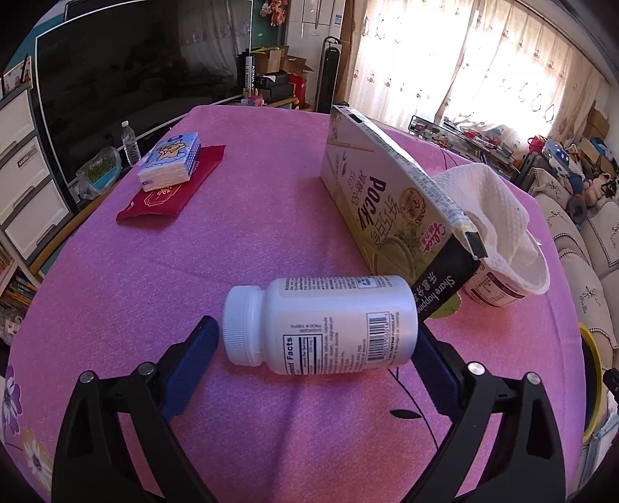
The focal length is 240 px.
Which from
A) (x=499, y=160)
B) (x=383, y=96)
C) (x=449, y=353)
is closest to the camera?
(x=449, y=353)

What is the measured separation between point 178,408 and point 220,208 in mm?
159

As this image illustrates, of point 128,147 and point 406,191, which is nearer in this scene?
point 406,191

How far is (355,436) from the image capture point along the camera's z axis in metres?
0.095

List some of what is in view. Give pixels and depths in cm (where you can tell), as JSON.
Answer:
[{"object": "white pill bottle", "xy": [321, 323], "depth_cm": 8.8}, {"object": "red pouch", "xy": [170, 186], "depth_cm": 19.8}, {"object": "TV", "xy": [135, 77]}, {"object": "pink tablecloth", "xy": [194, 252], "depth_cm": 15.8}, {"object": "Pocky box", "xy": [391, 201], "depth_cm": 12.7}, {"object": "paper towel", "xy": [484, 197], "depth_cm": 12.7}]

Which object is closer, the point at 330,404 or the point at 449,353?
the point at 449,353

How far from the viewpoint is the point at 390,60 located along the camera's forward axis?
174.1cm

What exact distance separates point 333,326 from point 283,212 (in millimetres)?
125

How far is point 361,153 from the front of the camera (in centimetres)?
14.7

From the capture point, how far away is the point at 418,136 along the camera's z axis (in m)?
1.955

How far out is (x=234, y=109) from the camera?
11.71 inches

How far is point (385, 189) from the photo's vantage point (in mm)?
131

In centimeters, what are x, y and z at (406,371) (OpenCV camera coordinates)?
(5.8, 6.8, 11.9)

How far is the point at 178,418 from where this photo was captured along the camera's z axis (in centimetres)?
8.9

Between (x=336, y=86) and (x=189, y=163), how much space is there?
243.7cm

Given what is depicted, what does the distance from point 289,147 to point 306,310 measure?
0.228 meters

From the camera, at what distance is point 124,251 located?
0.150 m

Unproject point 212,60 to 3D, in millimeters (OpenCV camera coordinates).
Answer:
(-635, -1299, 1093)
